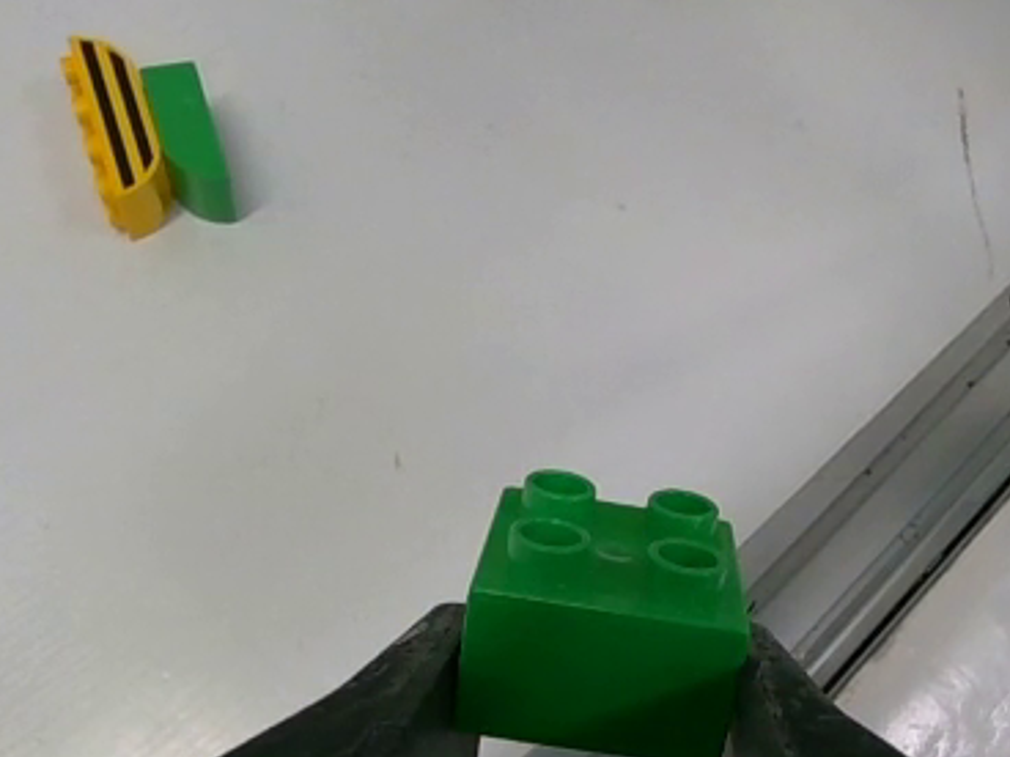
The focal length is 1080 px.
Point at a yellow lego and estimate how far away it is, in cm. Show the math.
Position in the image: (113, 116)
Opposite edges: (91, 40), (148, 232)
Span in the image = sqrt((148 - 91)^2 + (232 - 40)^2) = 200 px
Physical span ≈ 6.6 cm
Depth = focal length * physical span / span in the image = 1080 * 6.6 / 200 = 35.6 cm
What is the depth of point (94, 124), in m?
0.36
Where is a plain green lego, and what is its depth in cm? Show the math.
Position in the image: (607, 629)
Opposite edges: (471, 595), (748, 639)
Span in the image = sqrt((748 - 471)^2 + (639 - 595)^2) = 280 px
Physical span ≈ 3.1 cm
Depth = focal length * physical span / span in the image = 1080 * 3.1 / 280 = 12.0 cm
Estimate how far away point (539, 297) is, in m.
0.43
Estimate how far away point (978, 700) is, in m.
0.43
